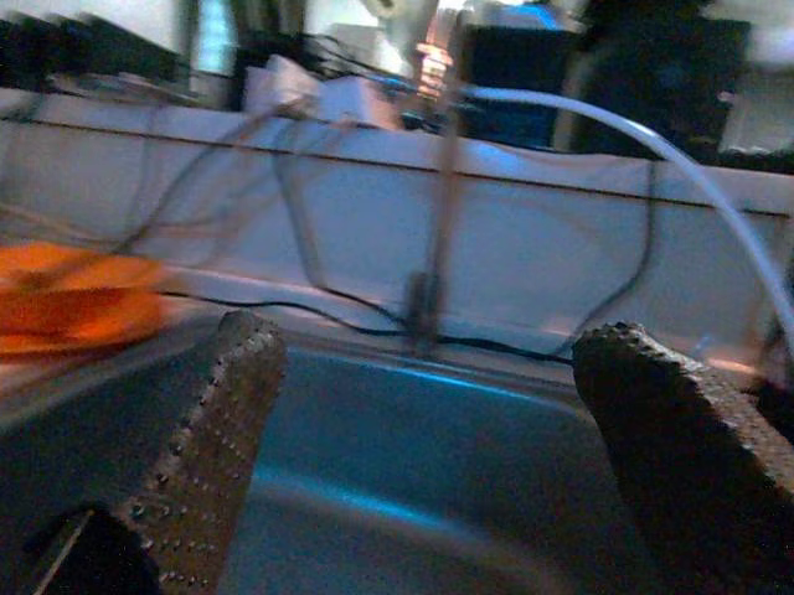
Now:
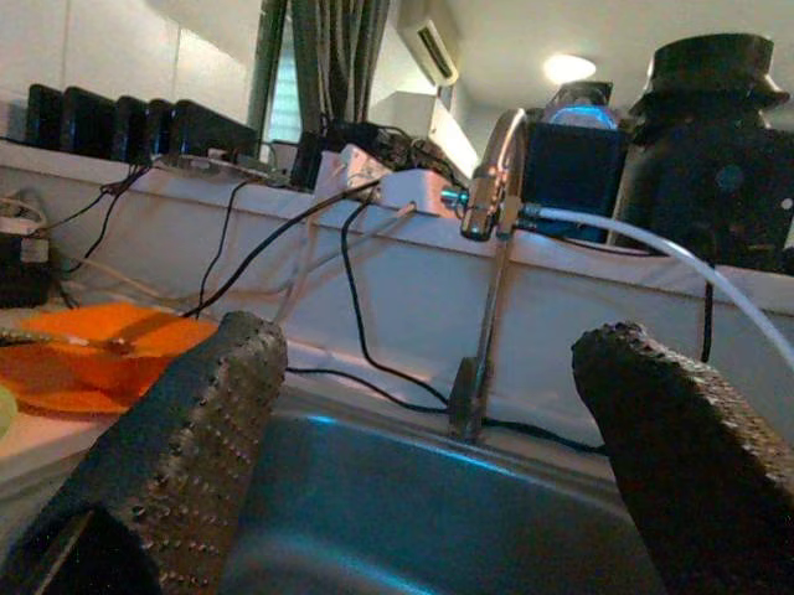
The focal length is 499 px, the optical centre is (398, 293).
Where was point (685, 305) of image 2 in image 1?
[630, 206]
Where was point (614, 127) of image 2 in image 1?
[556, 26]
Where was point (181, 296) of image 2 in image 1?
[106, 234]
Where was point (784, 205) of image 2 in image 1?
[722, 97]
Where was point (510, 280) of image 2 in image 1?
[455, 193]
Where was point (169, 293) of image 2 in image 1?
[92, 231]
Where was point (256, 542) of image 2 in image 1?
hidden
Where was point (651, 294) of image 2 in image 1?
[597, 197]
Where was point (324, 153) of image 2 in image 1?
[249, 68]
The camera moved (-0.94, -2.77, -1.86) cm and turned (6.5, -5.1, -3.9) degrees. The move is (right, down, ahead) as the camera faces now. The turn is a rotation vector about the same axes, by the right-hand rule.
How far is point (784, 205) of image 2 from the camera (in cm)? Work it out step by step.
In image 1: (722, 97)
Lens distortion: small
Without the rotation = (722, 97) rotated by (-6.5, 5.1, 3.9) degrees = (787, 174)
Parallax in y = 174 − 205 = -31 px
Pixels from centre = 174 − 293 = -119 px
Depth = (focal length × move down − pixels from centre × move ahead) / parallax = (499 × (-2.77) − (-119) × (-1.86)) / (-31) = (-1382.23 − 221.34) / (-31) = -1603.57 / (-31) = 51.7 cm
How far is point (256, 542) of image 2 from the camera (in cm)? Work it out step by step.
In image 1: hidden, so can't triangulate
Depth by eye ≈ 52.7 cm
